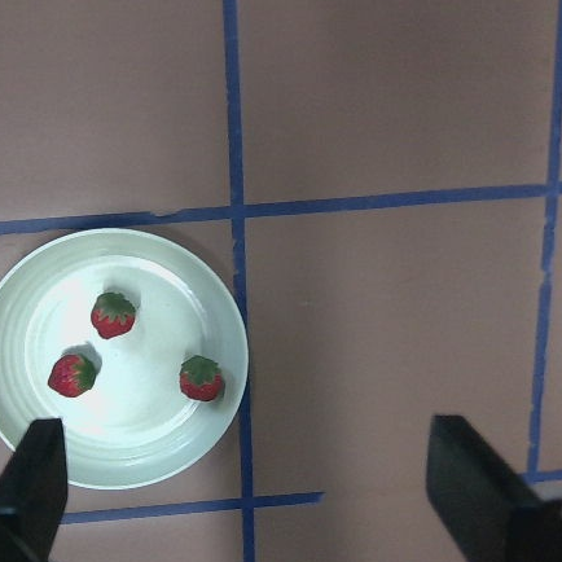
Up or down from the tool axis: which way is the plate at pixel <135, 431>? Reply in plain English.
In gripper coordinates, the vertical direction toward the plate at pixel <135, 431> is down.

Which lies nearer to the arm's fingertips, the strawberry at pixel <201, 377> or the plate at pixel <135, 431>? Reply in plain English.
Out of the strawberry at pixel <201, 377> and the plate at pixel <135, 431>, the TCP is closer to the strawberry.

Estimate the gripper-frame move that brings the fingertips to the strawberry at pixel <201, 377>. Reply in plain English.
In the end effector's own frame, reaching the strawberry at pixel <201, 377> takes a move of 1.8 cm to the left, 8.3 cm down and 26.9 cm forward.

